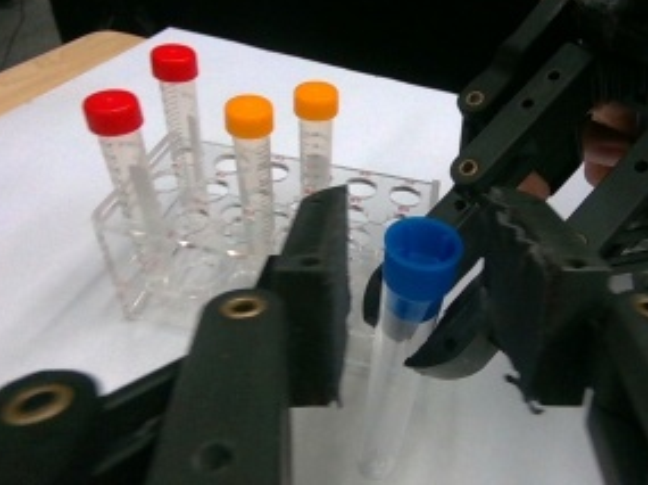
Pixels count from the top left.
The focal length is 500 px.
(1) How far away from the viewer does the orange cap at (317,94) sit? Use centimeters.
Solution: 22.9 cm.
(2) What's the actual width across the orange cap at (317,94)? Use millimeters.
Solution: 20 mm.
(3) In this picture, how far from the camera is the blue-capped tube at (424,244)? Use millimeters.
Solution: 107 mm.
